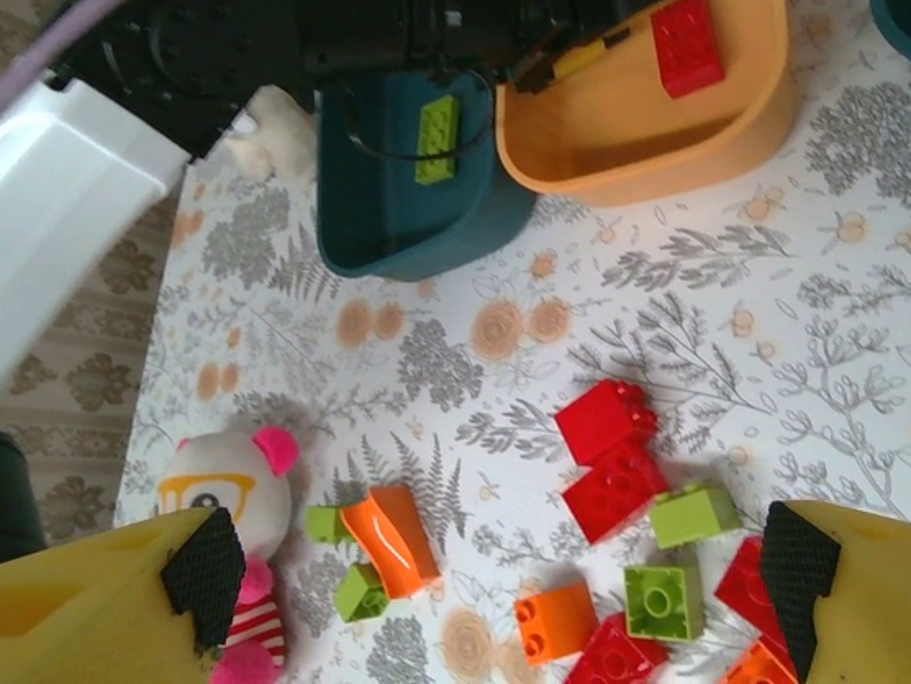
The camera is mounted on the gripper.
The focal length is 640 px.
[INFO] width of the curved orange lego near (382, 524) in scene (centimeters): 3.9
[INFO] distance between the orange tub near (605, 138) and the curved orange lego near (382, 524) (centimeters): 28.6
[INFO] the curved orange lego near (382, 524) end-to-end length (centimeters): 6.7
